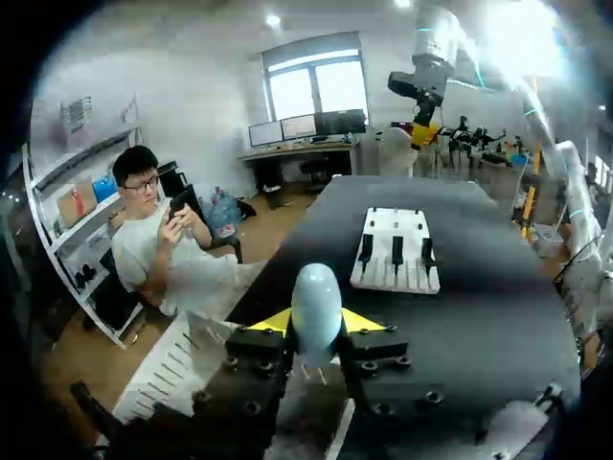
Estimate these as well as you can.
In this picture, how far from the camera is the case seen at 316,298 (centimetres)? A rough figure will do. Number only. 9
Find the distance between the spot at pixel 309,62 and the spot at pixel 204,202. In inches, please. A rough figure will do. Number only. 99
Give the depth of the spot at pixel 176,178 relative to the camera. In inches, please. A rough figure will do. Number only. 64
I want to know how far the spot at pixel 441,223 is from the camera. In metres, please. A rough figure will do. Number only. 0.45
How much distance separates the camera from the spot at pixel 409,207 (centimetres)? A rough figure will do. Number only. 55
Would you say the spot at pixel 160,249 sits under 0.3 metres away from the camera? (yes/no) No.
